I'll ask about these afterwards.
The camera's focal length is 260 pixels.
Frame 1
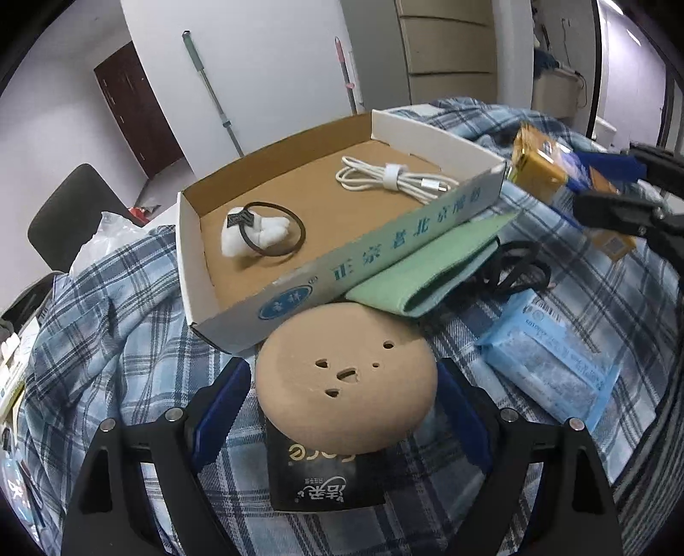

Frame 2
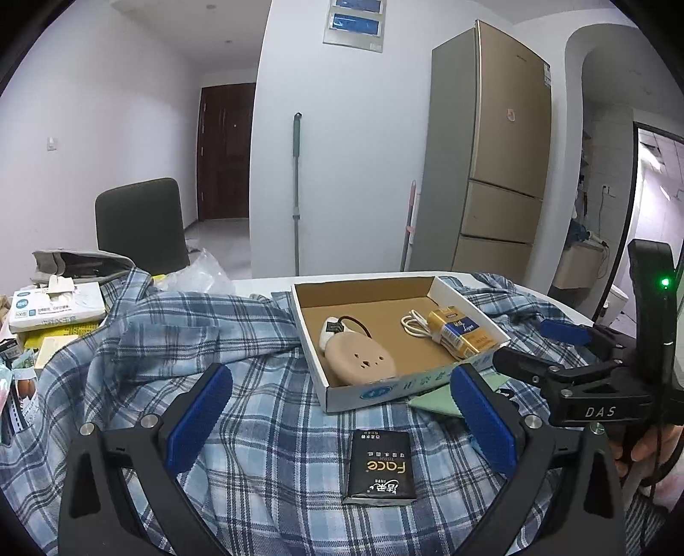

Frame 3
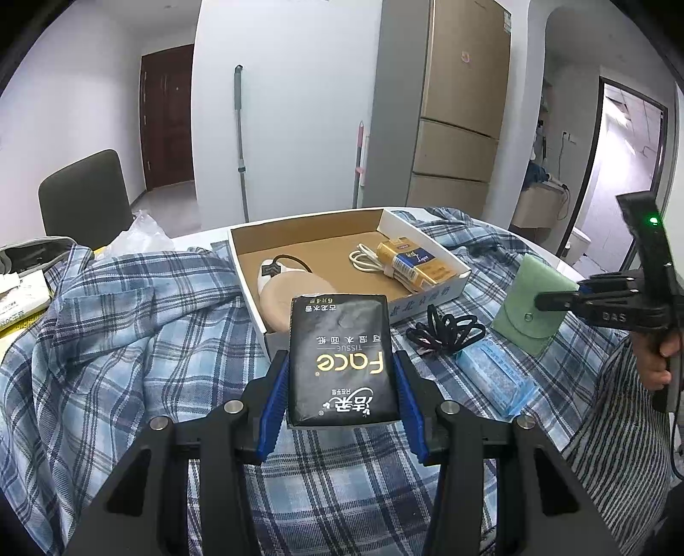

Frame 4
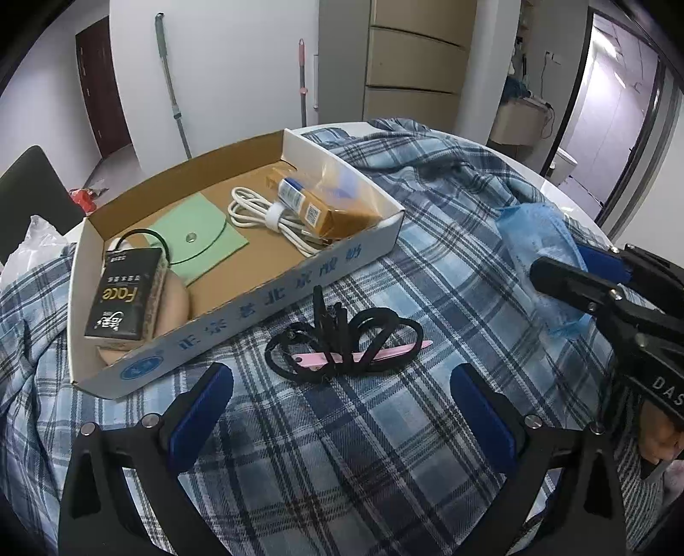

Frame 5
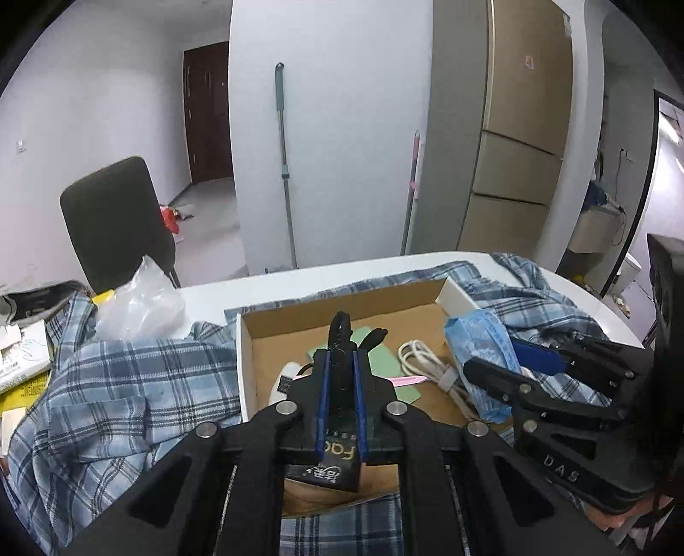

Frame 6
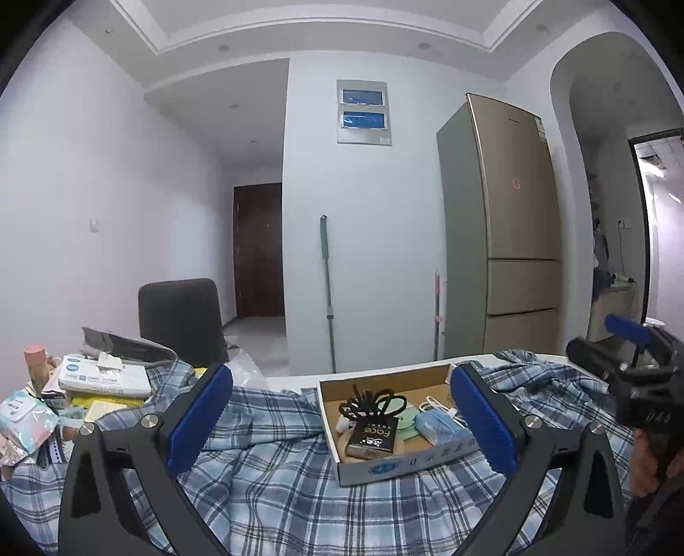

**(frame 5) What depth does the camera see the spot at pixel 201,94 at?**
244.5 cm

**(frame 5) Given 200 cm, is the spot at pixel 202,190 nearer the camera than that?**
No

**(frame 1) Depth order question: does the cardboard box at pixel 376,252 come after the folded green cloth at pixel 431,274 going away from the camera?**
Yes

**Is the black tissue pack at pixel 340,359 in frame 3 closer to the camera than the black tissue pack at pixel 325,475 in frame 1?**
No

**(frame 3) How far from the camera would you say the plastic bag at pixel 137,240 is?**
25.6 cm

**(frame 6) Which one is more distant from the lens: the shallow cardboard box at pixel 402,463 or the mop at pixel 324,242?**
The mop

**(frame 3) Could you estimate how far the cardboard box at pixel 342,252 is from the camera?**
35.1 cm

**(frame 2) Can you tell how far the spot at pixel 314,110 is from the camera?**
109.6 cm

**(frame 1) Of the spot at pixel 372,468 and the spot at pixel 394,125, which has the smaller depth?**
The spot at pixel 372,468

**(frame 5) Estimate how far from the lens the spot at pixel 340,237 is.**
139.9 cm

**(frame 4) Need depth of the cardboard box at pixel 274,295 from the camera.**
14.2 cm

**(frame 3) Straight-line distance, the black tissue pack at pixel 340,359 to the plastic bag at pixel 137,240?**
31.2 cm

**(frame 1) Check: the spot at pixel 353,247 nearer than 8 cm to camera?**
No

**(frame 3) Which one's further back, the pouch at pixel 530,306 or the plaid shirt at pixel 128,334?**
The pouch

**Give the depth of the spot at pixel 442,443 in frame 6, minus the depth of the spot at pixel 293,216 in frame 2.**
-108.7 cm

